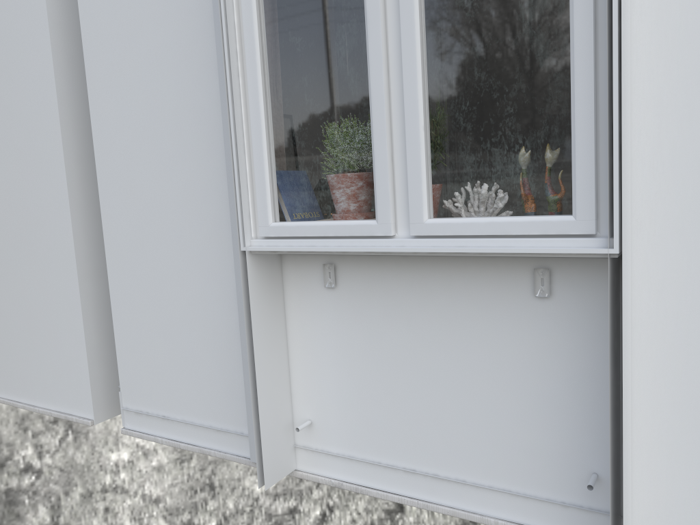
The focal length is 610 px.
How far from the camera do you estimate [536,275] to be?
5.21ft

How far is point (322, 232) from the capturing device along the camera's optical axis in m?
1.76

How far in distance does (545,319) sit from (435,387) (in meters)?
0.40

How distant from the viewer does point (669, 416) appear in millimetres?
1450

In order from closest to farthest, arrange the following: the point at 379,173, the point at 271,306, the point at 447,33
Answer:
the point at 447,33 → the point at 379,173 → the point at 271,306

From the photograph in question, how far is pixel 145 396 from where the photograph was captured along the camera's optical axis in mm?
2503

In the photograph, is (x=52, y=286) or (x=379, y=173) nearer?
(x=379, y=173)

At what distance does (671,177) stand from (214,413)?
1729 millimetres

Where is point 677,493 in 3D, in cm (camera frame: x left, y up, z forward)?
(-79, -56, 146)

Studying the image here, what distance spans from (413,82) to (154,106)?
1133mm

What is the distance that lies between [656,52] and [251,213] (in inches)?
46.4

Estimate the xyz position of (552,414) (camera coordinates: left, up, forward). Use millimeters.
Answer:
(-541, -413, 1625)

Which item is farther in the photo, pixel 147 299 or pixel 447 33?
pixel 147 299

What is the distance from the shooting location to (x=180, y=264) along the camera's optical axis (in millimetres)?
2289

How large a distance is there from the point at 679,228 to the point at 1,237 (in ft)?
9.37

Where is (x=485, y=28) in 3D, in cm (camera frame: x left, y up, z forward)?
(-33, 56, 146)

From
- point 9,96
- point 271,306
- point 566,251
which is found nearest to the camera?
point 566,251

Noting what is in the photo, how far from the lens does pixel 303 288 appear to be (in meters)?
2.00

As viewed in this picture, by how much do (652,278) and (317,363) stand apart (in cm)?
105

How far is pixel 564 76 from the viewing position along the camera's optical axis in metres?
1.39

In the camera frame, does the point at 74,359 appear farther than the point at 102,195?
Yes

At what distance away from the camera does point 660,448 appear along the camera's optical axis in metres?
1.47

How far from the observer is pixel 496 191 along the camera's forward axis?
1504 millimetres
